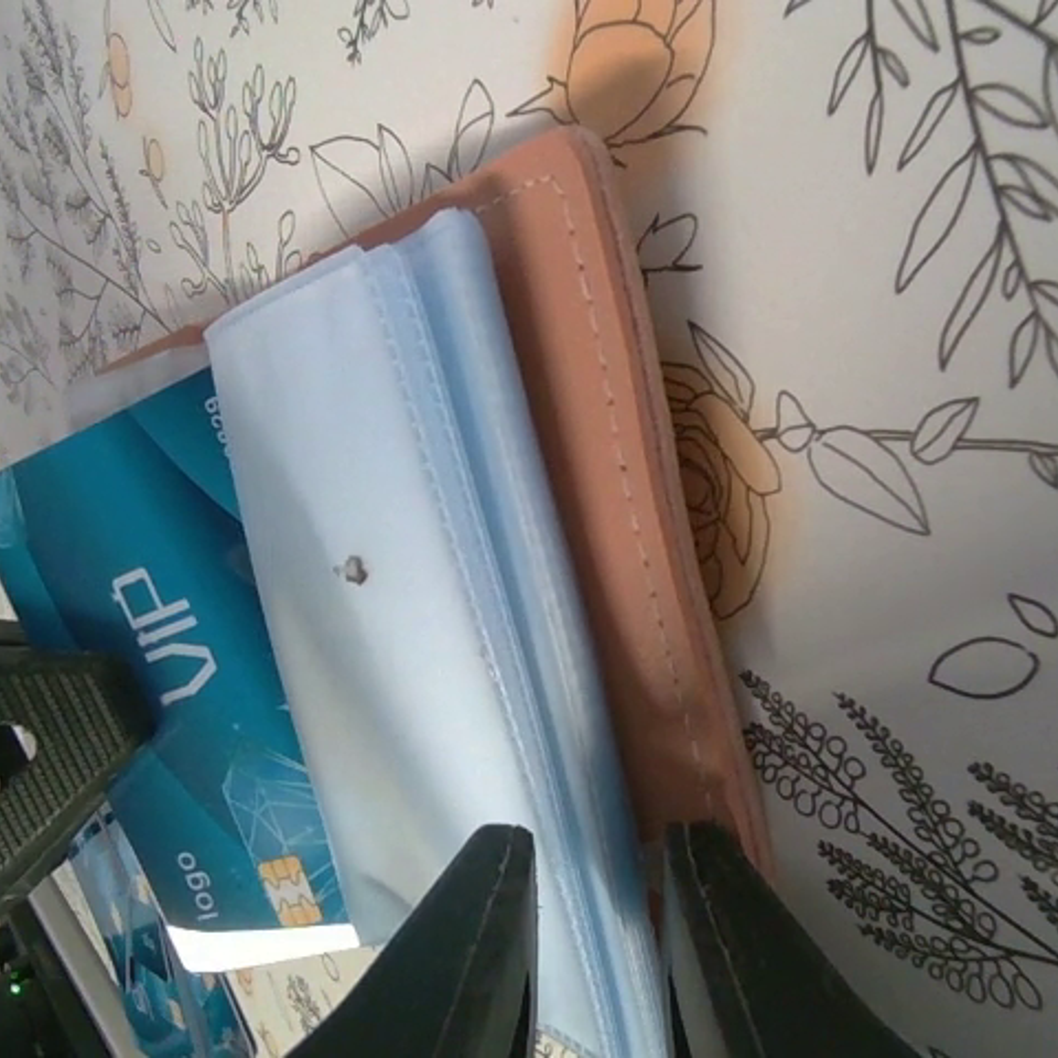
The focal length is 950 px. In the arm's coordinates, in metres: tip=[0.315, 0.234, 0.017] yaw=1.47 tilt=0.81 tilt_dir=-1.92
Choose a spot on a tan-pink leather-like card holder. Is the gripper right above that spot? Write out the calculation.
Tan-pink leather-like card holder: pixel (538, 197)
Going straight down, the gripper lands at: (611, 873)
Error right in the picture ≈ -0.008 m
Error up in the picture ≈ 0.065 m
Picture right, in the arm's axes = (cos(yaw), sin(yaw)) = (cos(1.47), sin(1.47)) = (0.101, 0.995)
Picture up, in the arm's axes = (-sin(yaw), cos(yaw)) = (-0.995, 0.101)
Move = error right * picture right + error up * picture up = -0.008 * (0.101, 0.995) + 0.065 * (-0.995, 0.101) = (-0.065, -0.001) m
Goal = tip + move = (0.315, 0.234) + (-0.065, -0.001) = (0.250, 0.233) m
Length of the move = sqrt((-0.065)^2 + (-0.001)^2) = 0.065 m
Lined up (within 0.02 m)? 0.065 >= 0.02, so no
